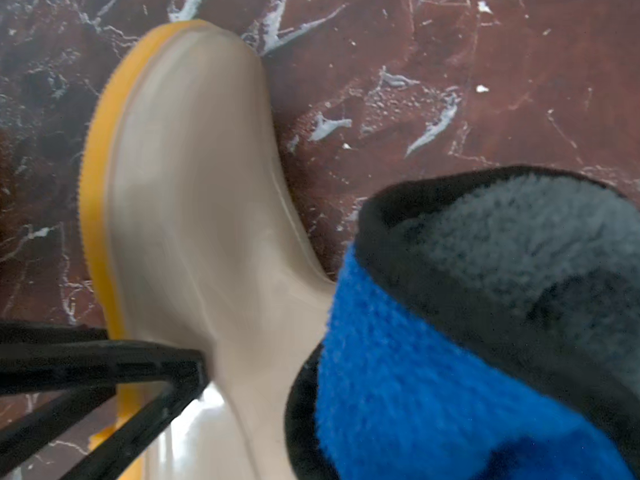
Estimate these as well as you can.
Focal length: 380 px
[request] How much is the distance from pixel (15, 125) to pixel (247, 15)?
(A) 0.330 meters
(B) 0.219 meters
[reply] B
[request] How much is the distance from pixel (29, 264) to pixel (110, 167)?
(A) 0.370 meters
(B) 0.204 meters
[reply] B
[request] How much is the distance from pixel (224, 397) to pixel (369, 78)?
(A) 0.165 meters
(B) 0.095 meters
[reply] A
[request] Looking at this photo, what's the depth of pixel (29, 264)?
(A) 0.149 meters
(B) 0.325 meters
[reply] B
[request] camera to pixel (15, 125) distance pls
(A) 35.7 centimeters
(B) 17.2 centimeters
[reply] A
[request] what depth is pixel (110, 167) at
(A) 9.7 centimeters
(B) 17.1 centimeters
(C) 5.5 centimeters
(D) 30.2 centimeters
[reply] B
